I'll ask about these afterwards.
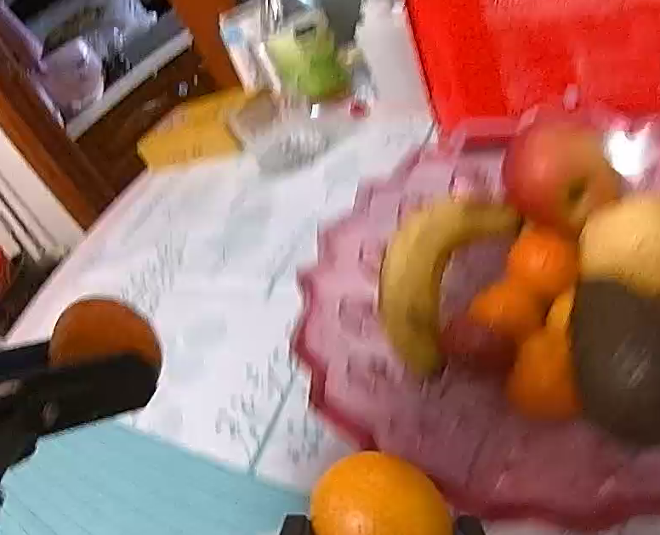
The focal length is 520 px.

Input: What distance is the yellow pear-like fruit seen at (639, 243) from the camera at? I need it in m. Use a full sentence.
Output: The distance from the camera to the yellow pear-like fruit seen at (639, 243) comes out to 0.214 m.
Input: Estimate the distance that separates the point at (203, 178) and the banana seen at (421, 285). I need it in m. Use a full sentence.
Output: The Euclidean distance from the point at (203, 178) to the banana seen at (421, 285) measures 0.434 m.
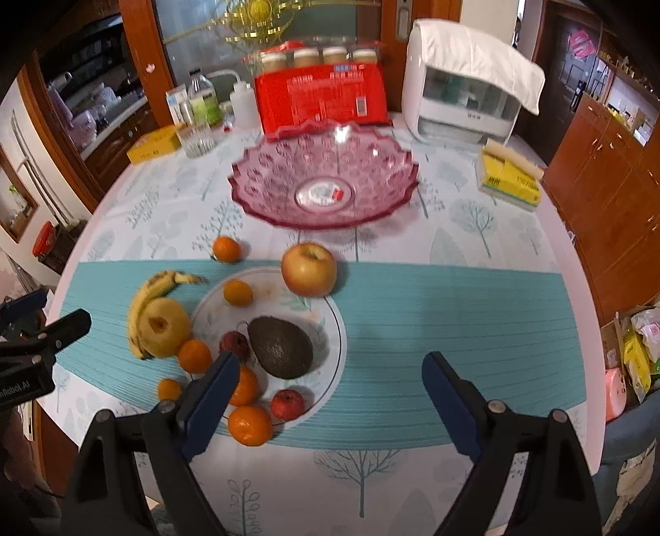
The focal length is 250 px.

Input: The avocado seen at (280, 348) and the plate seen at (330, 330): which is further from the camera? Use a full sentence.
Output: As for the avocado seen at (280, 348) and the plate seen at (330, 330), the farther away is the plate.
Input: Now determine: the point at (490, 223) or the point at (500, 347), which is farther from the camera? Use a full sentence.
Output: Comparing how far the point at (490, 223) and the point at (500, 347) are from the camera, the farther is the point at (490, 223).
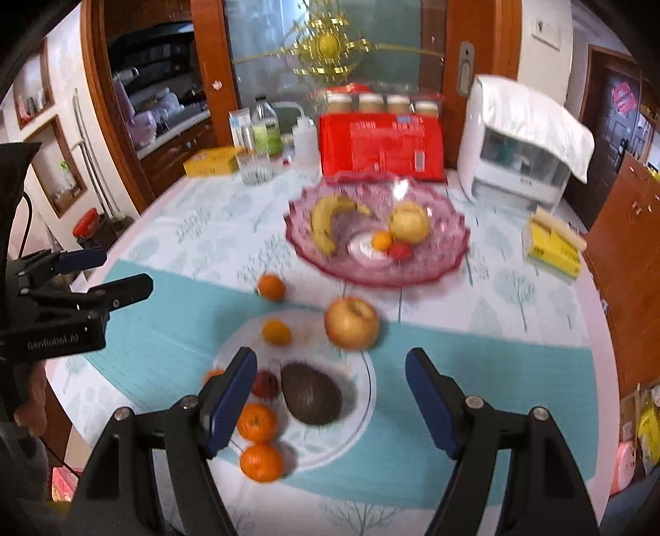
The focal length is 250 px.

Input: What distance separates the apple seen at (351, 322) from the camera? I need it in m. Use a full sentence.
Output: The apple seen at (351, 322) lies at roughly 0.261 m from the camera.
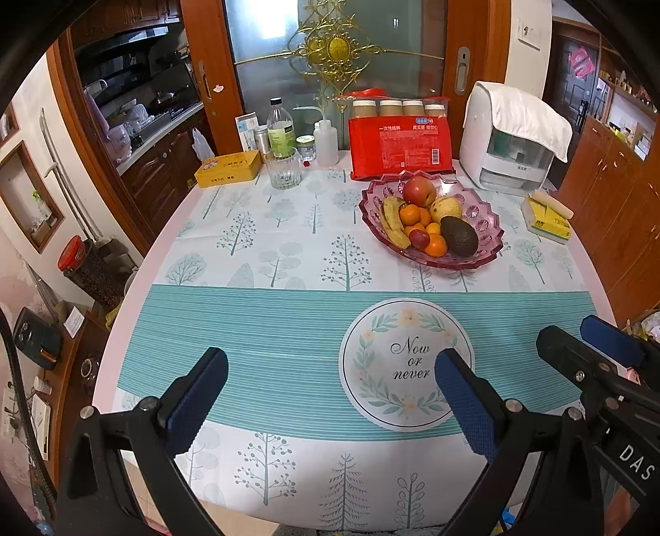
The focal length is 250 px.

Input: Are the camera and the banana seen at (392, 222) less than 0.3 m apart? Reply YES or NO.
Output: NO.
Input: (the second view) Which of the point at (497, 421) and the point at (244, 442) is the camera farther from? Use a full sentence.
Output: Of the two, the point at (497, 421) and the point at (244, 442), the farther is the point at (244, 442).
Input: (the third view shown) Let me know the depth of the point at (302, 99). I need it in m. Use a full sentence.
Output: Looking through the camera, the point at (302, 99) is about 0.593 m away.
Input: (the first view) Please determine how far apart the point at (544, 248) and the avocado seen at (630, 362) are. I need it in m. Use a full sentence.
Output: From the point at (544, 248) to the avocado seen at (630, 362) it is 0.108 m.
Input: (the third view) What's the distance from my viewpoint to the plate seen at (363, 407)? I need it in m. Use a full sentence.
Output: Measured from the camera, the plate seen at (363, 407) is 0.257 m away.
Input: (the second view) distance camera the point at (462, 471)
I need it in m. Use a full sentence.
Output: The camera sees the point at (462, 471) at a depth of 0.199 m.
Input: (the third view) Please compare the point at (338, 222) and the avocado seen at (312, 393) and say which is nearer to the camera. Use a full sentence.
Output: When the point at (338, 222) and the avocado seen at (312, 393) are compared by distance to the camera, the closer is the avocado seen at (312, 393).
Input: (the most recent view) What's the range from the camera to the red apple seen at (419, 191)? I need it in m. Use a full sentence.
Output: Looking through the camera, the red apple seen at (419, 191) is about 0.454 m away.
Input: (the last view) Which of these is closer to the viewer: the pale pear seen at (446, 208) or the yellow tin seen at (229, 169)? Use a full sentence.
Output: Of the pale pear seen at (446, 208) and the yellow tin seen at (229, 169), the camera is closer to the pale pear.
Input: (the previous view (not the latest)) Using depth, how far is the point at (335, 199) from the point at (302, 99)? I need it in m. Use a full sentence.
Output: The real-world distance between the point at (335, 199) and the point at (302, 99) is approximately 0.457 m.
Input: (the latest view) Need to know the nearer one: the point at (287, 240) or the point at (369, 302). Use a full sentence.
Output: The nearer to the camera, of the point at (287, 240) and the point at (369, 302), is the point at (369, 302).
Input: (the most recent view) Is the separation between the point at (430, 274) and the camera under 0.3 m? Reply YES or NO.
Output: NO.
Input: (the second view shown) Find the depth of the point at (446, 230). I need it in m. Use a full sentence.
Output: The point at (446, 230) has a depth from the camera of 0.357 m.
